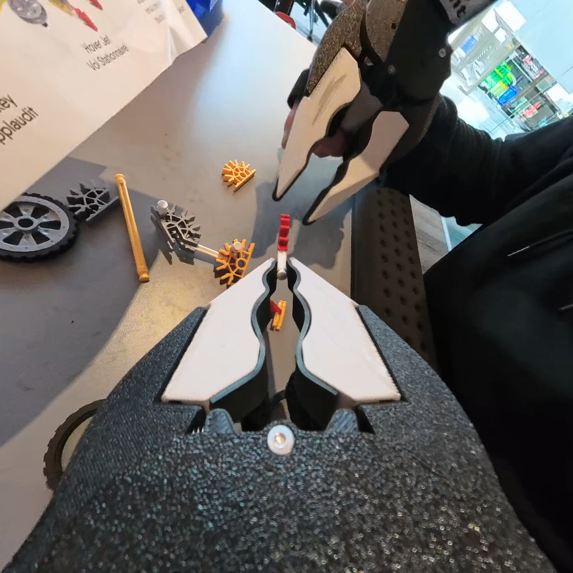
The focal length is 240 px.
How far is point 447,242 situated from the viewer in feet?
6.72

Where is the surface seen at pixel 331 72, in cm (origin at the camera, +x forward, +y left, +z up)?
(15.5, -2.9, 13.9)

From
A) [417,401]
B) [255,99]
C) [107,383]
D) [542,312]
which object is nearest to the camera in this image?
[417,401]

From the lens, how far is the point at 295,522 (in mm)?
41

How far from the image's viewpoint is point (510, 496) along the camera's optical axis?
0.20m

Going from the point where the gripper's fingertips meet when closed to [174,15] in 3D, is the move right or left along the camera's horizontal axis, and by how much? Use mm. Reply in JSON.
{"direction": "left", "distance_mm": 49}

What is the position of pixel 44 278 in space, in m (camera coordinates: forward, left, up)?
(0.140, 0.141, 0.005)

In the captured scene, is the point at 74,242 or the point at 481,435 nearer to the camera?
the point at 74,242

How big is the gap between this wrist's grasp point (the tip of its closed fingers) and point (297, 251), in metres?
0.09

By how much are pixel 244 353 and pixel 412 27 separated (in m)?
0.23

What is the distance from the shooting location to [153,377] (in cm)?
6.8

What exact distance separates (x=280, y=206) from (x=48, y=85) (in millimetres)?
200

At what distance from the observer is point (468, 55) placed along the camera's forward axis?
3.17 m

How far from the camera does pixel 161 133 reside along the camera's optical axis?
21.9 cm

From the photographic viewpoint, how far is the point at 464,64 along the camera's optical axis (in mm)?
3243

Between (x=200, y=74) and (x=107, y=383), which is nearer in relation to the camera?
(x=107, y=383)

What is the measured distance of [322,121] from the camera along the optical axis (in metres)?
0.16

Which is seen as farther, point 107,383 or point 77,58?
point 107,383

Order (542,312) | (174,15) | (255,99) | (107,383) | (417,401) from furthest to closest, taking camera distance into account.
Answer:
(255,99)
(542,312)
(107,383)
(174,15)
(417,401)

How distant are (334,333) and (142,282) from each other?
14.0cm

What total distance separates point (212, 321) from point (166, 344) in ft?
0.05

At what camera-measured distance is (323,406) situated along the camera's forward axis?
7.0cm

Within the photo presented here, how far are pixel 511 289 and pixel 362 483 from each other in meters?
0.27

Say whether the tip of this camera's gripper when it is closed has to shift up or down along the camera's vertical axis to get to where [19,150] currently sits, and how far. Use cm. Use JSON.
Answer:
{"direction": "up", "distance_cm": 1.7}

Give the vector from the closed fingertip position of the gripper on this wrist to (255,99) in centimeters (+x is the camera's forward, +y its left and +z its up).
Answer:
(15.5, 4.0, 22.2)

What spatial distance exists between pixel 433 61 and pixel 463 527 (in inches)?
9.69

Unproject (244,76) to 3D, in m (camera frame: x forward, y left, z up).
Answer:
(0.315, 0.055, 0.275)
